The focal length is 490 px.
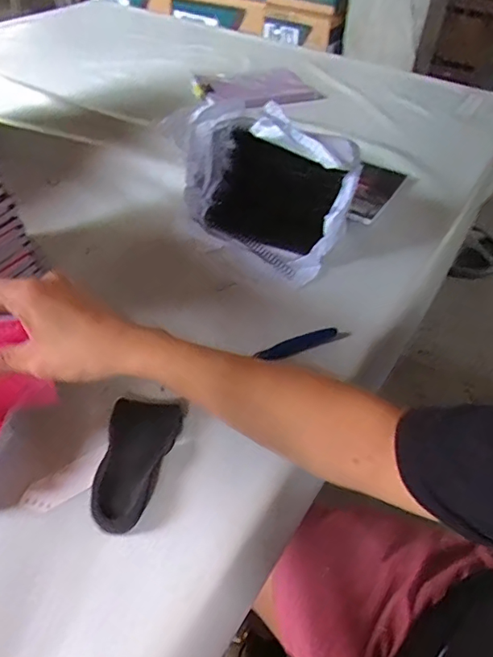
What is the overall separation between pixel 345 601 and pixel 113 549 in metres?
0.228

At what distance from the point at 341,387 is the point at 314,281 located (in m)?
0.264

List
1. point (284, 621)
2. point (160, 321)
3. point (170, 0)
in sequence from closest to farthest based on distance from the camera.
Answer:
1. point (284, 621)
2. point (160, 321)
3. point (170, 0)

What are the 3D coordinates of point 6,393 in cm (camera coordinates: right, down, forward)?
(-18.7, 5.1, 38.1)

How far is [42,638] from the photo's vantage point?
33.1 cm

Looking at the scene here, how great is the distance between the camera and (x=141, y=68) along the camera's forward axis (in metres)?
1.021

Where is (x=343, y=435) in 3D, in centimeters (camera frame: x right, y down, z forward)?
(6.7, 7.4, 34.0)

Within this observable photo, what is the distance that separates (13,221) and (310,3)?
4.778 feet

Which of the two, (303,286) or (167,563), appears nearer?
(167,563)

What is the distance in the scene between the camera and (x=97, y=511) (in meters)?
0.374

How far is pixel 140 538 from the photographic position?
37.4 cm

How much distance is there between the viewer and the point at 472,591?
16.01 inches

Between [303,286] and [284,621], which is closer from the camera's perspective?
[284,621]

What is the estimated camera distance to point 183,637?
0.341 m

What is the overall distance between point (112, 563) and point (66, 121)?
2.442 feet

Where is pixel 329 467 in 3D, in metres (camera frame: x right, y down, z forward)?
(0.059, 0.100, 0.351)

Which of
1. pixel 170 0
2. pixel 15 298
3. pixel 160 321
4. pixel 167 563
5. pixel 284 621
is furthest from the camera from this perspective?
pixel 170 0

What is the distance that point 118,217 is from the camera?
0.677 meters

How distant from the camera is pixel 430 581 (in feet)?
1.452

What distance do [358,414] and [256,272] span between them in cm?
29.3

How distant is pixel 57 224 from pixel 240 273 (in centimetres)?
30.0

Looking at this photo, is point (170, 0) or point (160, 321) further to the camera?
point (170, 0)

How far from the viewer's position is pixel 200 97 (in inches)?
36.99
